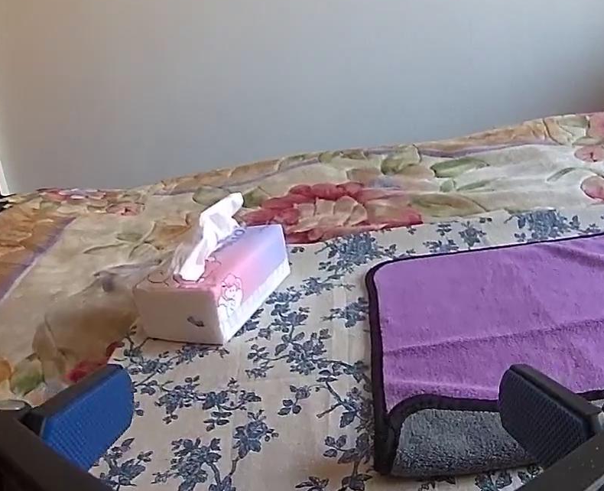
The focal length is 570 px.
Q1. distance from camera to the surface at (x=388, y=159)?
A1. 99.9 cm

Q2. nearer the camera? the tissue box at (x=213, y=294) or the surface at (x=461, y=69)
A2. the tissue box at (x=213, y=294)

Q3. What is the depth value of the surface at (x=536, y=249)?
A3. 55.4 cm

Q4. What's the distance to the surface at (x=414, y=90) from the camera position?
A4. 172.2 cm

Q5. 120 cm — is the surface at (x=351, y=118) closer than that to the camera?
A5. no

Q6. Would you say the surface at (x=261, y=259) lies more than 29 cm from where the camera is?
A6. yes

